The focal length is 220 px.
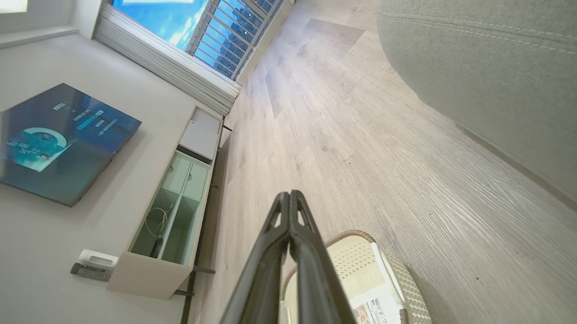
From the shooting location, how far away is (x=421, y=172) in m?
0.576

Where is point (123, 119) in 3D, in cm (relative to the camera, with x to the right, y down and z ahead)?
(-161.9, -42.8, 218.2)

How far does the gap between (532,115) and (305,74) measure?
153.6 cm

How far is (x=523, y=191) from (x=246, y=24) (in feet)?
13.767

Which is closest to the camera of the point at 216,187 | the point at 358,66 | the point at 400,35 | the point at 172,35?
the point at 400,35

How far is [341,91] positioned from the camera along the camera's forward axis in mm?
1093

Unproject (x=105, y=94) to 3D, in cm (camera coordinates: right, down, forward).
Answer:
(-200.4, -74.4, 241.1)

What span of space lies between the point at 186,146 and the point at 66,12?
2.902m

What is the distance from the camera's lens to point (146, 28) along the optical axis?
349.2 cm

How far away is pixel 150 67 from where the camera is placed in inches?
131.09

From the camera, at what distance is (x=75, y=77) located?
7.675ft

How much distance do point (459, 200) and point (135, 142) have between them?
2.522m

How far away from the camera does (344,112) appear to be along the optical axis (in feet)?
3.238

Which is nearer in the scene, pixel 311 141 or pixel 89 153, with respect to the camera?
pixel 311 141

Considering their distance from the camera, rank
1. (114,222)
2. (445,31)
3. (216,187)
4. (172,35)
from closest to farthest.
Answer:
(445,31), (114,222), (216,187), (172,35)

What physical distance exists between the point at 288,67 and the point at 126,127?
1633 millimetres

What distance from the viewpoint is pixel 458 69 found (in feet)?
0.793

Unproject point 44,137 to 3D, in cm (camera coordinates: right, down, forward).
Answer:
(-174.9, -17.7, 154.8)

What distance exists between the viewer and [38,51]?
2.300 m

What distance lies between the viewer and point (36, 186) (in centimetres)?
130.0

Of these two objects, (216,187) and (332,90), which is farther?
(216,187)

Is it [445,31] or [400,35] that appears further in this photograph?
[400,35]

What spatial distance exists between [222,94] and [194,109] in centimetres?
114.1
